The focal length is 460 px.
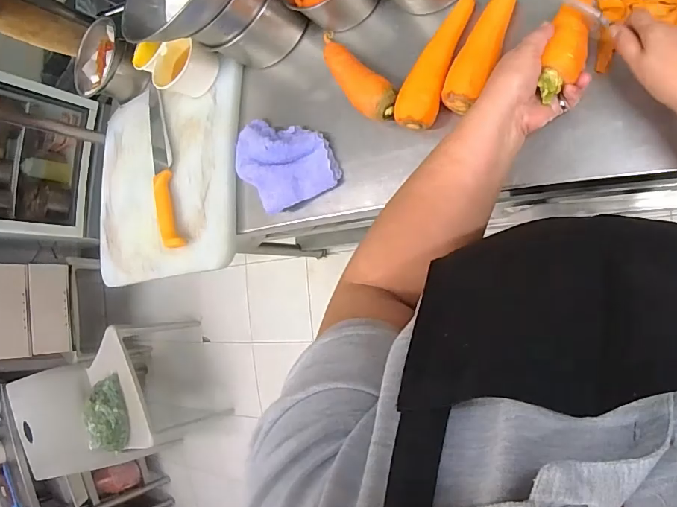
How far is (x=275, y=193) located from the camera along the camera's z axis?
59.2 centimetres

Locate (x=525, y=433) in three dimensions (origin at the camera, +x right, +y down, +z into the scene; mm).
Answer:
(68, 71, 156)

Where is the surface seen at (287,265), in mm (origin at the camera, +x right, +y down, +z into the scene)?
(-190, 43, 1667)

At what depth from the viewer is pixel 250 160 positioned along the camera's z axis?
0.610 m

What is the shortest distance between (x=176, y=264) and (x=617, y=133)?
650 millimetres

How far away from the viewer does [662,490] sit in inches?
4.74

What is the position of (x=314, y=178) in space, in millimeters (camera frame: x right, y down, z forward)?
(-34, -94, 579)

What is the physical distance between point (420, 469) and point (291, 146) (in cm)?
48.6

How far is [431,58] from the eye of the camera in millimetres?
484

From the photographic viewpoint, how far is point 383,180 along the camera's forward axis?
54.4cm

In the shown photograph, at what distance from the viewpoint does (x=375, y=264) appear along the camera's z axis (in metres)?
0.368

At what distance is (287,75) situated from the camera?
69.5cm

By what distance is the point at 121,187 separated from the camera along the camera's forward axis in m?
0.818

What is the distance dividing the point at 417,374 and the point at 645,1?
1.601ft

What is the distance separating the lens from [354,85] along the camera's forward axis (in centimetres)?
52.9
